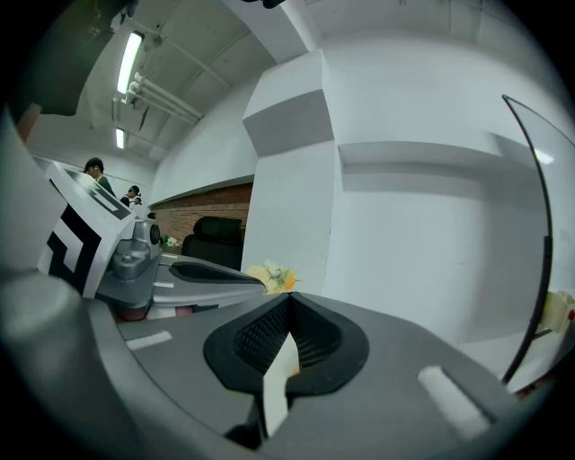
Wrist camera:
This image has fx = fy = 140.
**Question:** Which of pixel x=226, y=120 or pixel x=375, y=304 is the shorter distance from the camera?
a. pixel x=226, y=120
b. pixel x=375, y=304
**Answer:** b

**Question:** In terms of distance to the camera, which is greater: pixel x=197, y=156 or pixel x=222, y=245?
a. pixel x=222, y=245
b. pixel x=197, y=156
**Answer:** b

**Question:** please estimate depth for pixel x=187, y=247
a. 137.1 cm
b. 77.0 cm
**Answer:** b

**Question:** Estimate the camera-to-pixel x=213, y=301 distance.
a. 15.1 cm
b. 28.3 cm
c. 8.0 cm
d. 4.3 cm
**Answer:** c

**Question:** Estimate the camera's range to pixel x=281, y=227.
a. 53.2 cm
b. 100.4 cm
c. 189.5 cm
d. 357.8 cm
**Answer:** a

